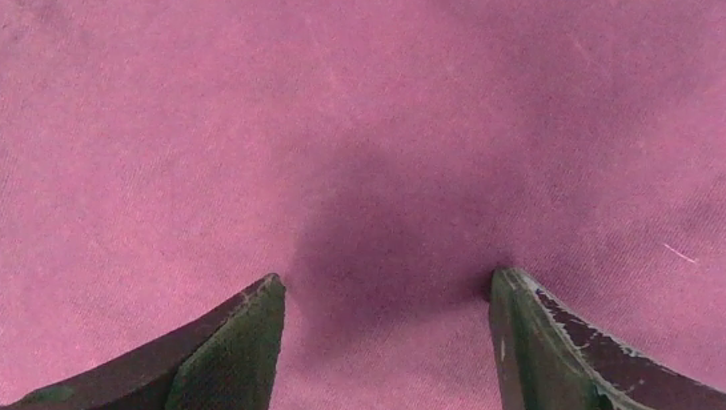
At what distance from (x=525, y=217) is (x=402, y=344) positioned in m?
0.047

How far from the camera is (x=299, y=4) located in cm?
14.7

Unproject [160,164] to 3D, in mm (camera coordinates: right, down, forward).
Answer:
(-55, -11, 164)

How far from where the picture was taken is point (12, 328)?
184 mm

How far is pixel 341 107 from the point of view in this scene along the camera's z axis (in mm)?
150

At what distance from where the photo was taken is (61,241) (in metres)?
0.175

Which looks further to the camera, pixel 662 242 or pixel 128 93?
pixel 128 93

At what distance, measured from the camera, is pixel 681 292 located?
0.142 meters

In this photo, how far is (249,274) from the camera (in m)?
0.165

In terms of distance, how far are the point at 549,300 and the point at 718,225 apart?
57 mm

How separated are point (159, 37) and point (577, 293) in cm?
13.0

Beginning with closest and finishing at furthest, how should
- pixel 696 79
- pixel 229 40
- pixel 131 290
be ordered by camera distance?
1. pixel 696 79
2. pixel 229 40
3. pixel 131 290

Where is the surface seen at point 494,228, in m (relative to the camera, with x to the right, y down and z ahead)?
(0.035, 0.006, 0.148)

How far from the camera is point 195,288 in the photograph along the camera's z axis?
6.66 inches

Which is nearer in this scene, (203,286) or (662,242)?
(662,242)

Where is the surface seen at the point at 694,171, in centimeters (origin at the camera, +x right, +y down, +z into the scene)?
(8.4, -0.8, 13.5)

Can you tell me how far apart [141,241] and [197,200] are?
2.1cm

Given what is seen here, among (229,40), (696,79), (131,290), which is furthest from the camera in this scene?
(131,290)

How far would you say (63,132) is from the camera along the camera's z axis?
16.7 centimetres

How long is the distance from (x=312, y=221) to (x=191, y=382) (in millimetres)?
76

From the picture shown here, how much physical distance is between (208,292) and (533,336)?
0.333ft

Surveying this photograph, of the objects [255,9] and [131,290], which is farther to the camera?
[131,290]

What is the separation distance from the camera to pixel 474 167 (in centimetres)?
14.6
